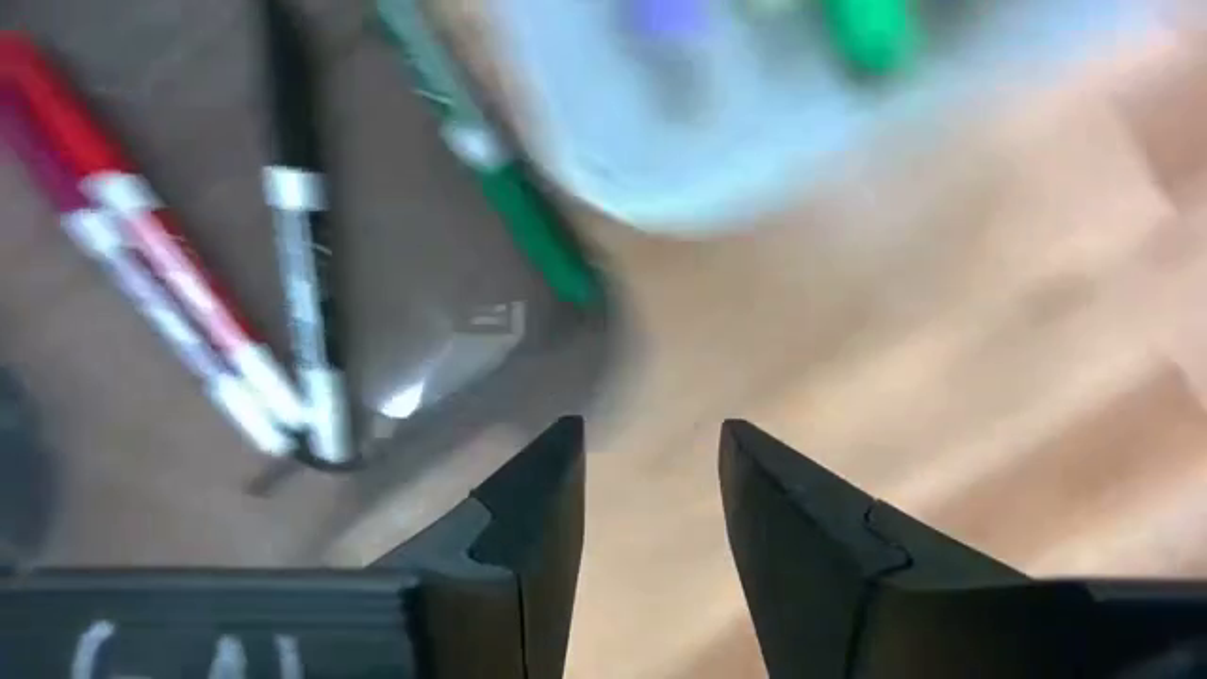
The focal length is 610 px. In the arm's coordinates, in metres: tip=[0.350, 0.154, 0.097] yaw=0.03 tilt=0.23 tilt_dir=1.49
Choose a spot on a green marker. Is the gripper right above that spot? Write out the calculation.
Green marker: pixel (510, 189)
Where the gripper would land: (632, 371)
Gap right in the image ~ -0.037 m
Gap up in the image ~ 0.055 m
Image right, in the arm's axes = (cos(yaw), sin(yaw)) = (cos(0.03), sin(0.03)) = (1.000, 0.030)
Image up, in the arm's axes = (-sin(yaw), cos(yaw)) = (-0.030, 1.000)
Move = gap right * image right + gap up * image up = -0.037 * (1.000, 0.030) + 0.055 * (-0.030, 1.000) = (-0.039, 0.054) m
New position = tip + move = (0.350, 0.154) + (-0.039, 0.054) = (0.311, 0.208) m
Distance to move = sqrt((-0.039)**2 + 0.054**2) = 0.067 m
Lined up (within 0.02 m)? 0.067 >= 0.02, so no
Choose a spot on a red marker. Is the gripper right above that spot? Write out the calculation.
Red marker: pixel (185, 274)
Where the gripper would land: (632, 371)
Gap right in the image ~ -0.138 m
Gap up in the image ~ 0.031 m
Image right, in the arm's axes = (cos(yaw), sin(yaw)) = (cos(0.03), sin(0.03)) = (1.000, 0.030)
Image up, in the arm's axes = (-sin(yaw), cos(yaw)) = (-0.030, 1.000)
Move = gap right * image right + gap up * image up = -0.138 * (1.000, 0.030) + 0.031 * (-0.030, 1.000) = (-0.139, 0.027) m
New position = tip + move = (0.350, 0.154) + (-0.139, 0.027) = (0.211, 0.181) m
Distance to move = sqrt((-0.139)**2 + 0.027**2) = 0.142 m
Lined up (within 0.02 m)? 0.142 >= 0.02, so no
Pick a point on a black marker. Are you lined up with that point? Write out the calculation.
Black marker: pixel (298, 283)
Where the gripper would land: (632, 371)
Gap right in the image ~ -0.101 m
Gap up in the image ~ 0.028 m
Image right, in the arm's axes = (cos(yaw), sin(yaw)) = (cos(0.03), sin(0.03)) = (1.000, 0.030)
Image up, in the arm's axes = (-sin(yaw), cos(yaw)) = (-0.030, 1.000)
Move = gap right * image right + gap up * image up = -0.101 * (1.000, 0.030) + 0.028 * (-0.030, 1.000) = (-0.102, 0.025) m
New position = tip + move = (0.350, 0.154) + (-0.102, 0.025) = (0.248, 0.179) m
Distance to move = sqrt((-0.102)**2 + 0.025**2) = 0.105 m
Lined up (within 0.02 m)? 0.105 >= 0.02, so no
